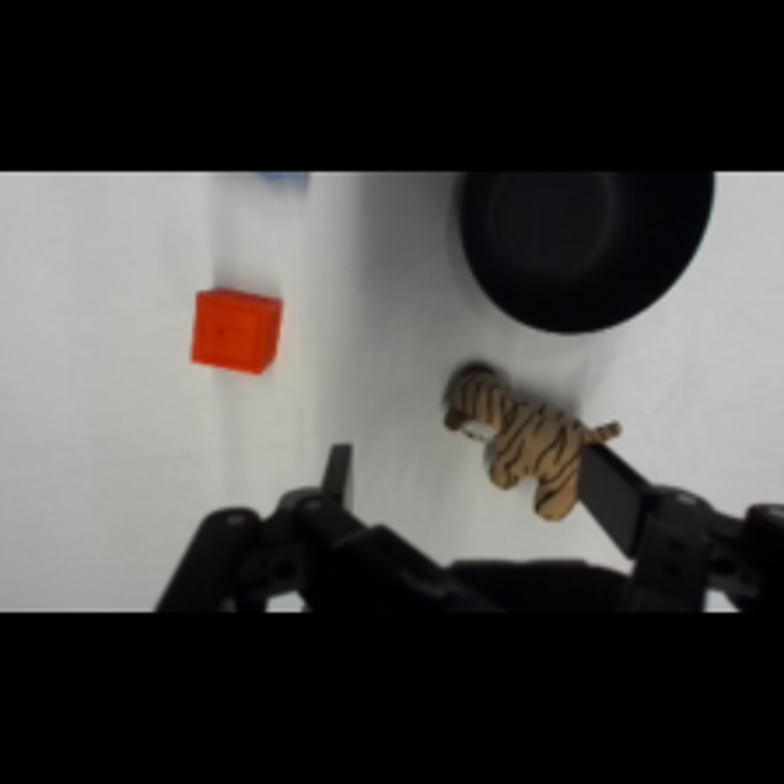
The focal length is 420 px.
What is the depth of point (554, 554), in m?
0.450
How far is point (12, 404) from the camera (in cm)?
39.6
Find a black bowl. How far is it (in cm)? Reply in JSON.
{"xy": [586, 246], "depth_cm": 35.7}
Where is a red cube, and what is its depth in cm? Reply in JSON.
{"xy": [236, 330], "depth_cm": 32.7}
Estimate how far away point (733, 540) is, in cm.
10.7
